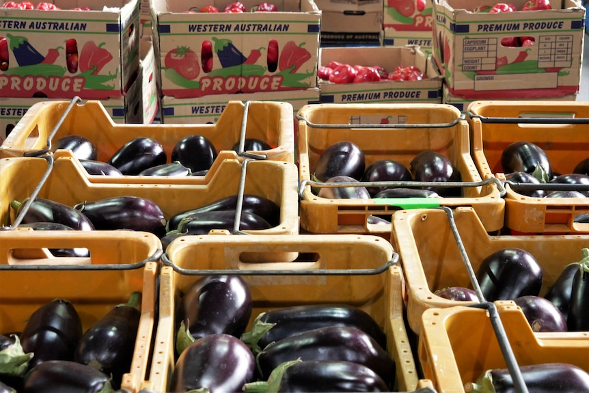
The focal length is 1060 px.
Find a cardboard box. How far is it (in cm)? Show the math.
Pixel: (382, 87)
Endpoints: (319, 80), (442, 79)
Size in pixels = sqrt((442 - 319)**2 + (80 - 79)**2) = 123 px
True size ~ 30.4 cm
Depth = focal length * true size / size in pixels = 1060 * 30.4 / 123 = 262.0 cm
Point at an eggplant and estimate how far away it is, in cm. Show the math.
Pixel: (308, 322)
Endpoints: (241, 337), (374, 319)
Size in pixels = sqrt((374 - 241)**2 + (337 - 319)**2) = 134 px
True size ~ 17.7 cm
Depth = focal length * true size / size in pixels = 1060 * 17.7 / 134 = 140.0 cm
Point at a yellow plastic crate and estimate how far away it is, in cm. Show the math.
Pixel: (386, 149)
Endpoints: (298, 157), (495, 184)
Size in pixels = sqrt((495 - 298)**2 + (184 - 157)**2) = 199 px
True size ~ 36.9 cm
Depth = focal length * true size / size in pixels = 1060 * 36.9 / 199 = 196.6 cm
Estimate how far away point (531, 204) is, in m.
1.630
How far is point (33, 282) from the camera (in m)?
1.443
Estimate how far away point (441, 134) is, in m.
1.964
